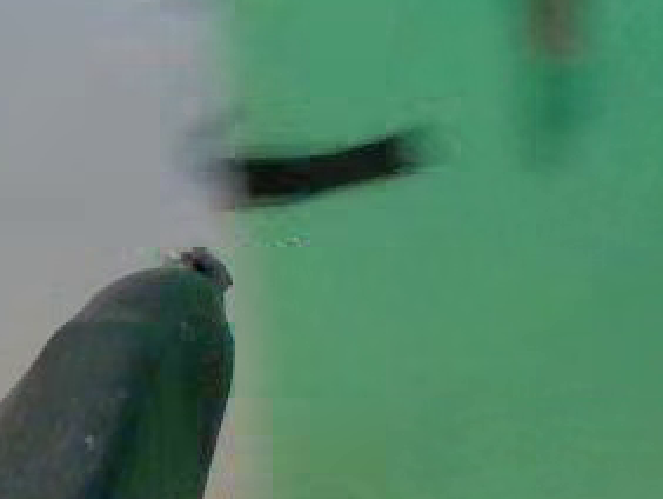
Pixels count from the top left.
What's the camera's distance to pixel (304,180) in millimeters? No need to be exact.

The distance from the camera to pixel (304,180) is 317 mm.

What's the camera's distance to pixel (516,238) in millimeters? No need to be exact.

The distance from the camera to pixel (516,238) is 338 mm.

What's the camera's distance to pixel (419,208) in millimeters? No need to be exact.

The distance from the camera to pixel (419,208) is 327 mm.

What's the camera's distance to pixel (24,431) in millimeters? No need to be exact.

The distance from the camera to pixel (24,431) is 69 mm.

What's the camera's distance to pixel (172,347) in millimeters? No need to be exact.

The distance from the camera to pixel (172,347) is 82 mm.

